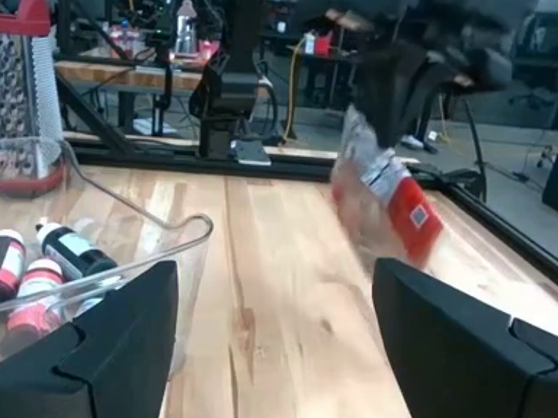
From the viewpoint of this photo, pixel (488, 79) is 15.6 in away.
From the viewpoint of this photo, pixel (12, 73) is 19.8 in away.
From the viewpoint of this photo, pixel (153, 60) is 68.4 in away.
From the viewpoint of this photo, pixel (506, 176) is 156.6 in away.
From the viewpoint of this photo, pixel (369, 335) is 15.8 in away.
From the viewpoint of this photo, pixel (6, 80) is 19.8 in away.
